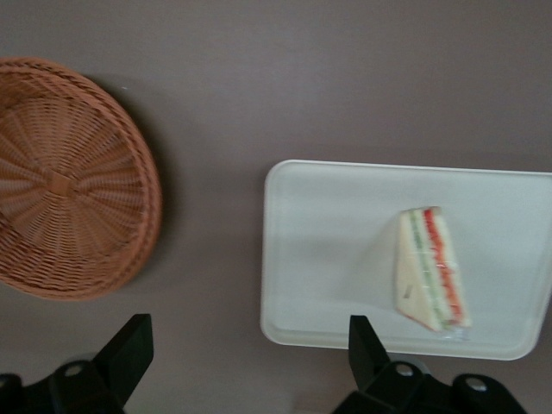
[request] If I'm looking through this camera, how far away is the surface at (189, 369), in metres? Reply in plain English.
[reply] From where the picture was taken, the surface at (189, 369) is about 0.517 metres away.
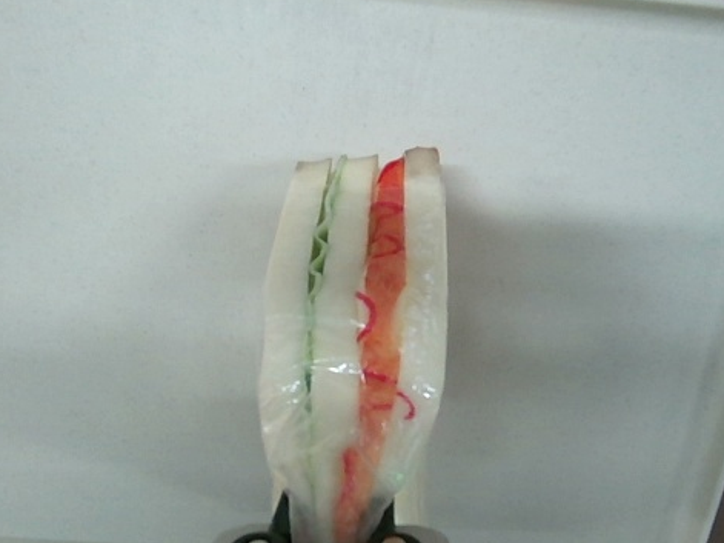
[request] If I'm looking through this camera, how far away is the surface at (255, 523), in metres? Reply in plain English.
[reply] From where the picture was taken, the surface at (255, 523) is about 0.268 metres away.
